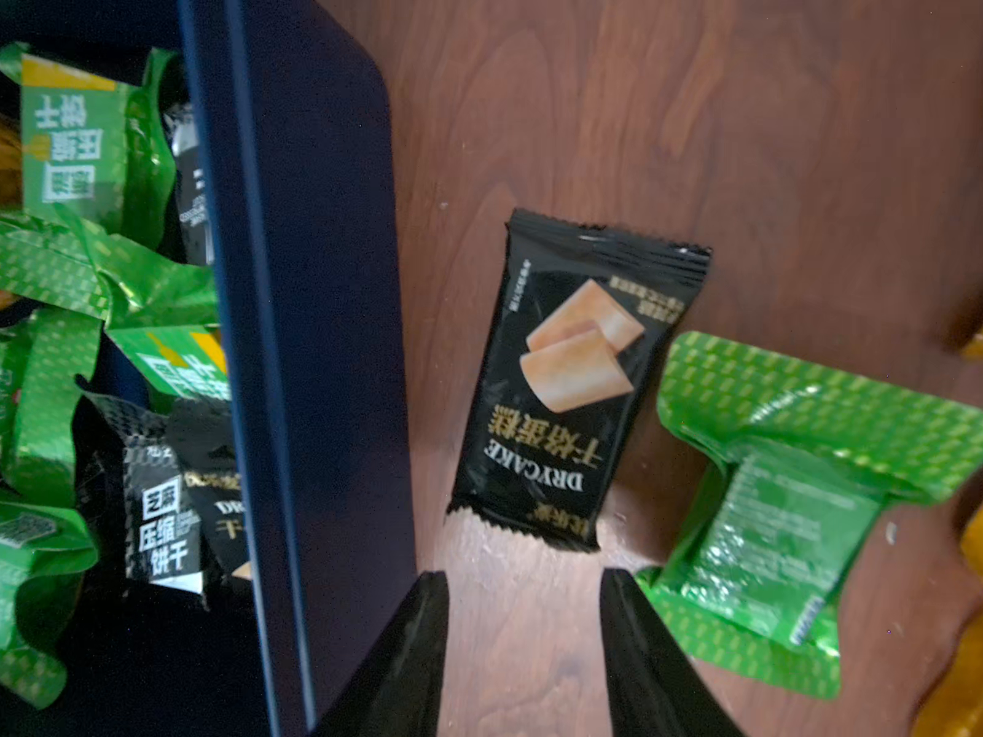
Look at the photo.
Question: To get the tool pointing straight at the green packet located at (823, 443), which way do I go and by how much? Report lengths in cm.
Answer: For the TCP to aim directly at the green packet located at (823, 443), the required in-plane correction is 7.0cm to the right and 2.7cm up.

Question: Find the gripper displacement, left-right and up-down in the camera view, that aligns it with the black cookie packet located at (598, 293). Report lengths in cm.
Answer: Aiming the tool tip at the black cookie packet located at (598, 293) without moving forward requires 1.6cm to the right and 5.5cm up.

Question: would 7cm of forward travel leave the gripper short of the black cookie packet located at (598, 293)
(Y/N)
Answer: N

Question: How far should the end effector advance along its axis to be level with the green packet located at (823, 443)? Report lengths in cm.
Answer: Ignoring sideways offset, the green packet located at (823, 443) is ahead of the fingertips along the approach axis by 2.0cm.

